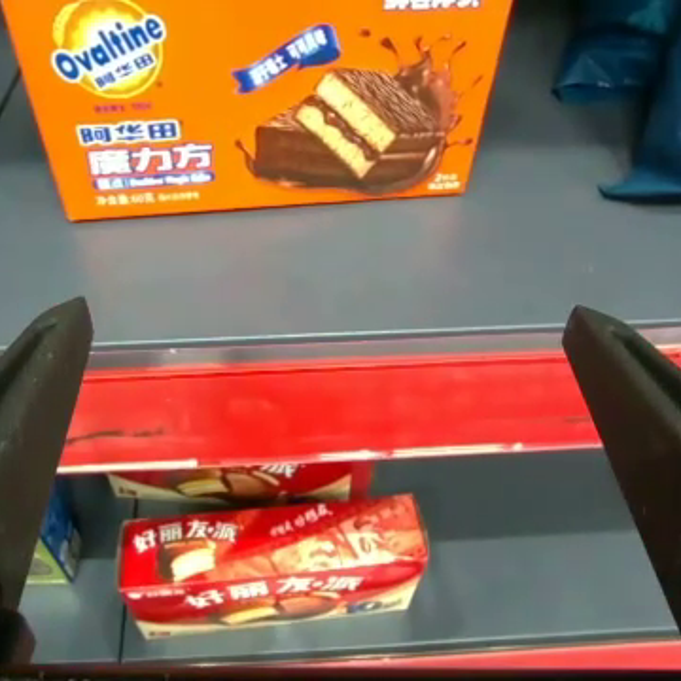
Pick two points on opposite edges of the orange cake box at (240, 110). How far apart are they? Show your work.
Actual size ≈ 17.0 cm
Edges: (34, 110), (483, 110)
Apparent size = 483 - 34 = 449 px
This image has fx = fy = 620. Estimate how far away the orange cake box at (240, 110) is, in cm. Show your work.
Depth = focal length · actual size / apparent size = 620 · 17.0 / 449 = 23.5 cm
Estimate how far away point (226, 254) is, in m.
0.24
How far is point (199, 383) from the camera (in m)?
0.21
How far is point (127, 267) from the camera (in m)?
0.24
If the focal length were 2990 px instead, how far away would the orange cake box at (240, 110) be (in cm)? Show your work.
Depth = focal length · actual size / apparent size = 2990 · 17.0 / 449 = 113.2 cm
